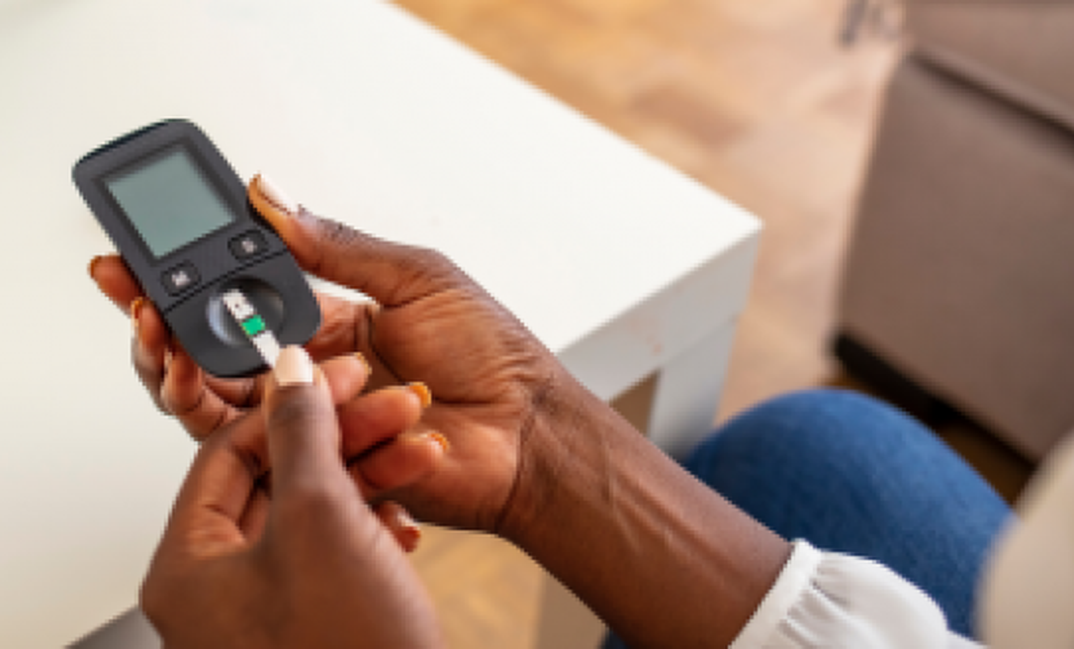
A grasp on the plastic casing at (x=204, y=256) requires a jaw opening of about 5 centimeters.
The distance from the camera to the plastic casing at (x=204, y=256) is 55 centimeters.
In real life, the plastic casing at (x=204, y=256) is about 9 centimeters long.
